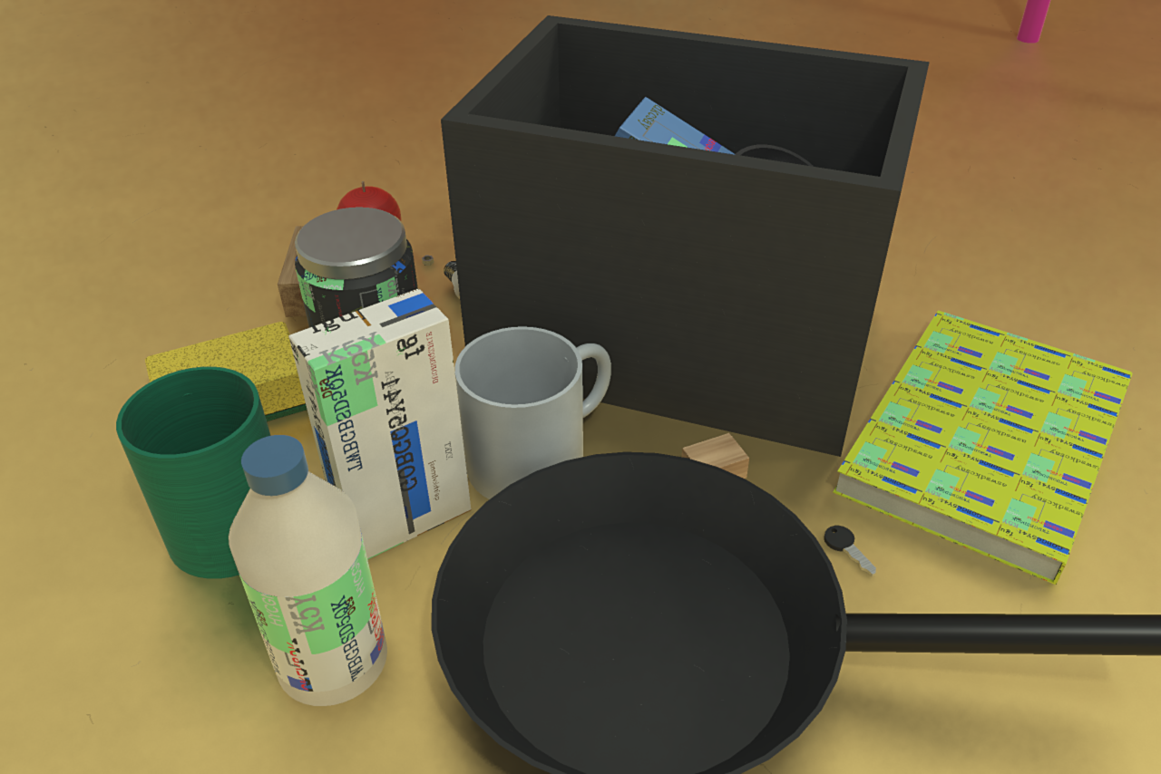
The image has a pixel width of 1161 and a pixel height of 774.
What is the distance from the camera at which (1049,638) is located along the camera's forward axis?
0.536 metres

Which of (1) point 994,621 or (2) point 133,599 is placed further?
(2) point 133,599

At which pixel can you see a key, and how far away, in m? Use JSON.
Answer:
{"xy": [847, 546], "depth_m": 0.660}

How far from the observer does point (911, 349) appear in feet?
2.702

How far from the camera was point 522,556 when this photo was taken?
65.1 cm

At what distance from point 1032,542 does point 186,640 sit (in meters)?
0.537

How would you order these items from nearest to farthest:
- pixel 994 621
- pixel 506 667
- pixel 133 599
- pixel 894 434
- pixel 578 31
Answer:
pixel 994 621 → pixel 506 667 → pixel 133 599 → pixel 894 434 → pixel 578 31

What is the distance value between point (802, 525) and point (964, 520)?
0.118 meters

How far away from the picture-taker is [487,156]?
0.669m

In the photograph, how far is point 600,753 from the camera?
0.548 meters

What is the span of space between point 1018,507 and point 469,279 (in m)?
0.416

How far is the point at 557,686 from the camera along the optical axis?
0.581m

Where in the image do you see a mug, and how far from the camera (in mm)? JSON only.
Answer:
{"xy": [200, 478], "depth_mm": 590}

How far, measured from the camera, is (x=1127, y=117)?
45.10 inches

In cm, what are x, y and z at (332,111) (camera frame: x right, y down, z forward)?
(-29.4, -32.6, 117.5)

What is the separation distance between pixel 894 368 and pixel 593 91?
335 mm

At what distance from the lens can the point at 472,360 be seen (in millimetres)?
689

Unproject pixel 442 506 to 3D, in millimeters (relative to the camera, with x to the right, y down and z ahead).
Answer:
(-94, 81, 671)

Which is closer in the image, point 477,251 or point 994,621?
point 994,621
